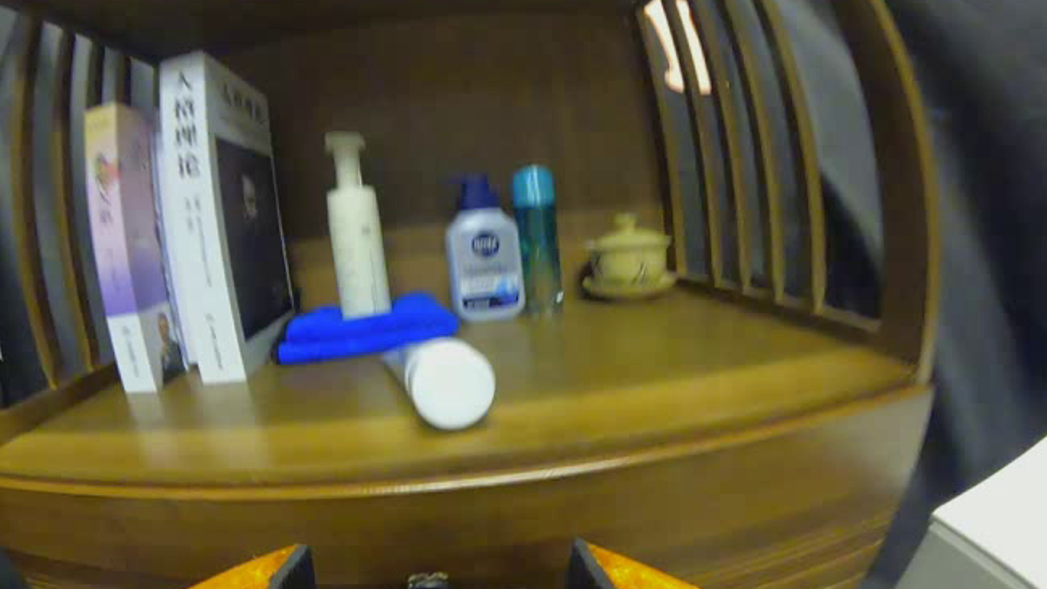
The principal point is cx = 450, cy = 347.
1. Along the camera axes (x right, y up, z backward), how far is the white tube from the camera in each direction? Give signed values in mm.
[-3, -15, -223]
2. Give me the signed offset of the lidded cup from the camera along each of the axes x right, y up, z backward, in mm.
[155, 91, -435]
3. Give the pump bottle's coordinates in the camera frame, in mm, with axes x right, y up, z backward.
[-75, 110, -418]
